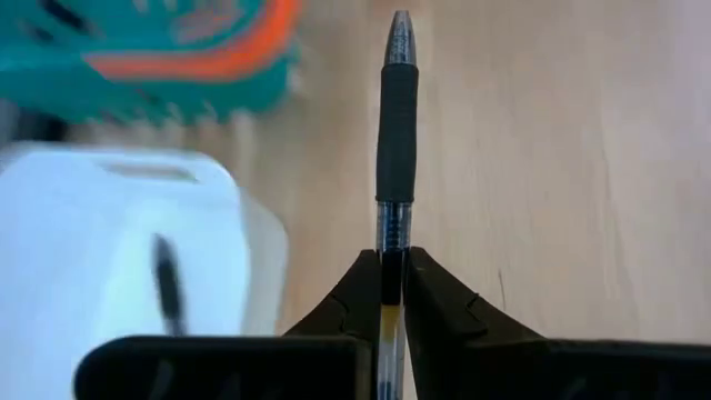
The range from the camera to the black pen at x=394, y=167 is nine centimetres.
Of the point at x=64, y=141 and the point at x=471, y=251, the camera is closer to the point at x=471, y=251.
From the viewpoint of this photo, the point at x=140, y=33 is sixteen centimetres away.
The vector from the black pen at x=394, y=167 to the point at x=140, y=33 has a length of fourteen centimetres.
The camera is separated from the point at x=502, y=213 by twenty-one centimetres.
